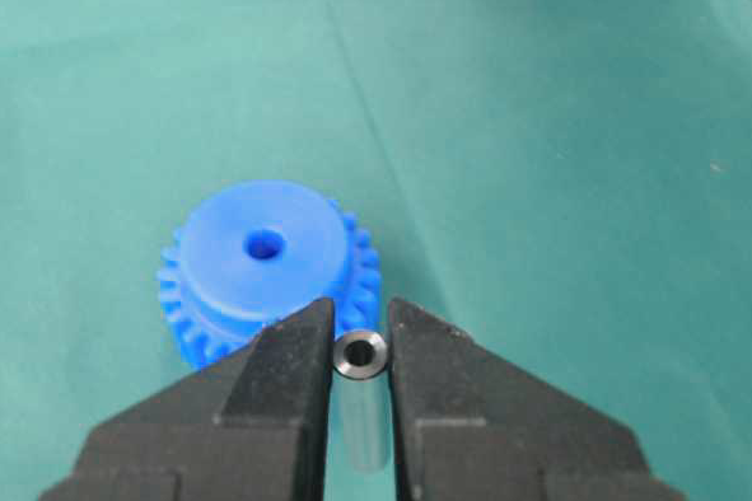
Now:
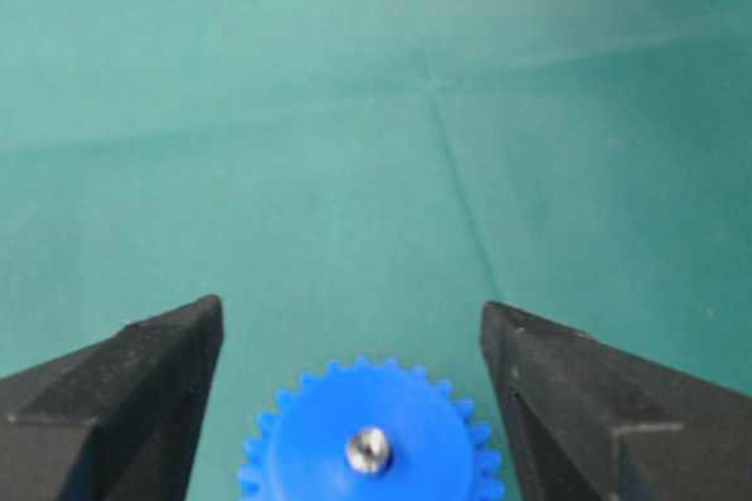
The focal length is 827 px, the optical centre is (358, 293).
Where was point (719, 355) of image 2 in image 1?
[567, 188]
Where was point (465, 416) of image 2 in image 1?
[348, 223]
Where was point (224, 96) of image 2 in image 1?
[144, 3]
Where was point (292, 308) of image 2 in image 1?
[206, 167]
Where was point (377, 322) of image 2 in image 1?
[280, 175]
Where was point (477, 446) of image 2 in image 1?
[358, 245]
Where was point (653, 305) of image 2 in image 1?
[514, 154]
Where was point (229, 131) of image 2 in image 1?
[149, 32]
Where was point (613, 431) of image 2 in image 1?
on the gripper
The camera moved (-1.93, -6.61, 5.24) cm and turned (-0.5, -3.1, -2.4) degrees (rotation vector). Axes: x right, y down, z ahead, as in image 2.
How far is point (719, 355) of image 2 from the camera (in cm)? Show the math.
Match in image 1: (567, 188)
Lens distortion: small
Corrected for the turn = (567, 188) rotated by (0.5, 3.1, 2.4) degrees = (620, 189)
Parallax in y = 189 - 355 = -166 px
Pixels from centre = 189 - 293 = -104 px
Depth = (focal length * move down - pixels from centre * move ahead) / parallax = (827 * (-6.61) - (-104) * 5.24) / (-166) = (-5466.47 - (-544.96)) / (-166) = -4921.51 / (-166) = 29.6 cm
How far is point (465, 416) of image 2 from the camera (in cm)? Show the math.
Match in image 1: (348, 223)
Lens distortion: small
Corrected for the turn = (348, 223) rotated by (0.5, 3.1, 2.4) degrees = (396, 216)
Parallax in y = 216 - 416 = -200 px
Pixels from centre = 216 - 293 = -77 px
Depth = (focal length * move down - pixels from centre * move ahead) / parallax = (827 * (-6.61) - (-77) * 5.24) / (-200) = (-5466.47 - (-403.48)) / (-200) = -5062.99 / (-200) = 25.3 cm
